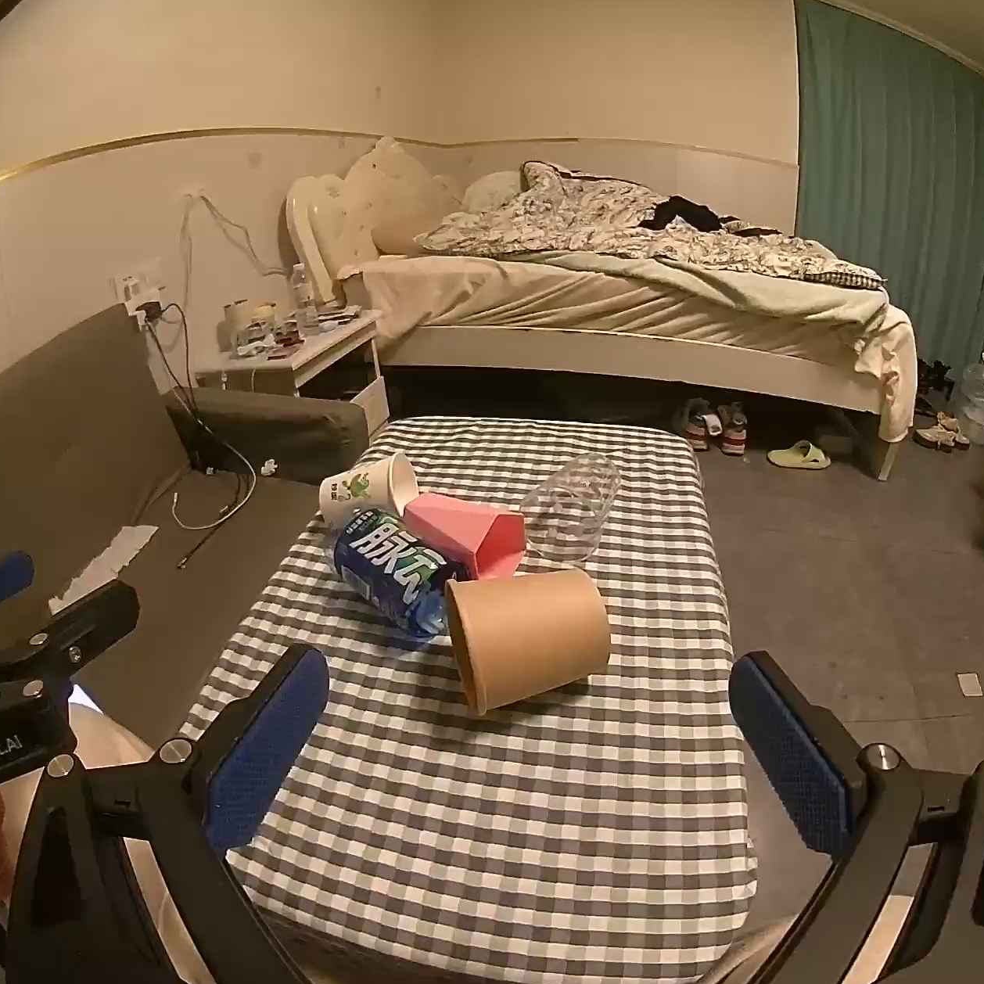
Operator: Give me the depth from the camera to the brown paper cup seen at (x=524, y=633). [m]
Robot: It's roughly 0.269 m from the lens.
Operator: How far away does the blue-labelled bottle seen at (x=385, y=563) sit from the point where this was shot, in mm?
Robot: Roughly 329 mm.
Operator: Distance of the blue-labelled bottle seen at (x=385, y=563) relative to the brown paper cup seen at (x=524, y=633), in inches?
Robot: ~4.7 in
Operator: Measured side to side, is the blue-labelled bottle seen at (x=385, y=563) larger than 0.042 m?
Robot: yes
